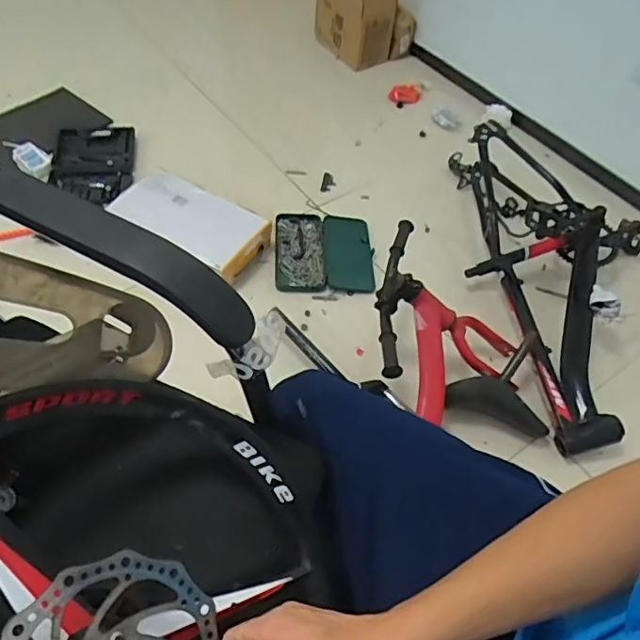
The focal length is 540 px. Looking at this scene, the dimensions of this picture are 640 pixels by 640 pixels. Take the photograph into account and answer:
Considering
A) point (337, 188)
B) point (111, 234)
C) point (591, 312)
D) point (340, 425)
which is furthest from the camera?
point (337, 188)

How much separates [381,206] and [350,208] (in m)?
0.088

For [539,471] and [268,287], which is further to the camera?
[268,287]

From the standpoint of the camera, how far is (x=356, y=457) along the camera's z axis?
0.578 metres

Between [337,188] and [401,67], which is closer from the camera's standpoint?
[337,188]

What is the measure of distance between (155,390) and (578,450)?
917 mm

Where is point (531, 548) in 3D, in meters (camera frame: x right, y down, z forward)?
(0.148, 0.160, 0.381)

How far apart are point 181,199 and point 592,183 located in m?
1.141

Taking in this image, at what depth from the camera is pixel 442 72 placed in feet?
6.300

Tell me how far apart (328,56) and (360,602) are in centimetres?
186.2

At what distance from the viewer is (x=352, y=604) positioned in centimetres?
50.6

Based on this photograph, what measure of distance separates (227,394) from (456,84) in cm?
165.7

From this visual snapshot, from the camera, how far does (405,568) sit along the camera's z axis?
20.45 inches

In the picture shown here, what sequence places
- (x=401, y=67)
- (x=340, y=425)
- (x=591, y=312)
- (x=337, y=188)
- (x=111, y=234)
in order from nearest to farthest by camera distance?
(x=111, y=234)
(x=340, y=425)
(x=591, y=312)
(x=337, y=188)
(x=401, y=67)

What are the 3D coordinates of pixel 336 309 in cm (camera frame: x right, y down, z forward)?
(3.9, -2.5, 127.1)

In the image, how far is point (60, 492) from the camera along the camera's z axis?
1.867 feet

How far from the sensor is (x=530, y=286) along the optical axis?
133.7cm

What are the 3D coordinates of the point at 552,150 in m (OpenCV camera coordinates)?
(0.709, -0.519, 1.659)

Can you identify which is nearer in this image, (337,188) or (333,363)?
(333,363)

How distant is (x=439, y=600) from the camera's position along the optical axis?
38.3 cm

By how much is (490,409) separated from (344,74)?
1205 mm

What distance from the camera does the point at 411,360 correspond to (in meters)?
1.174

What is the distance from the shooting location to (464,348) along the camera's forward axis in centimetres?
110.9
